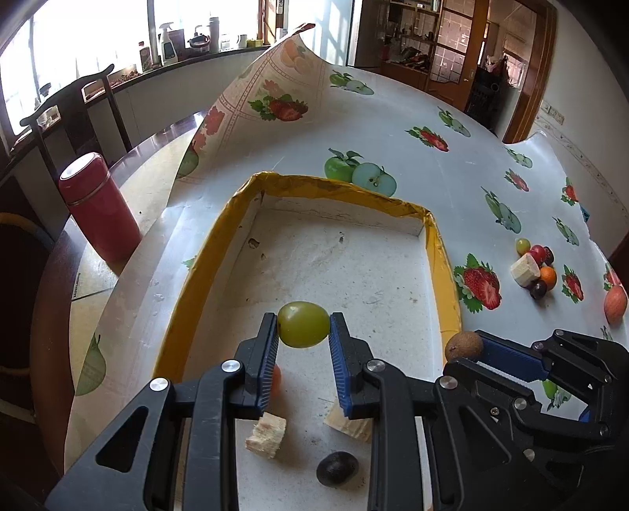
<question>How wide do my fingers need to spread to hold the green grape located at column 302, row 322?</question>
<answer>0.025 m</answer>
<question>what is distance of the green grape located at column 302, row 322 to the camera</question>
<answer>0.111 m</answer>
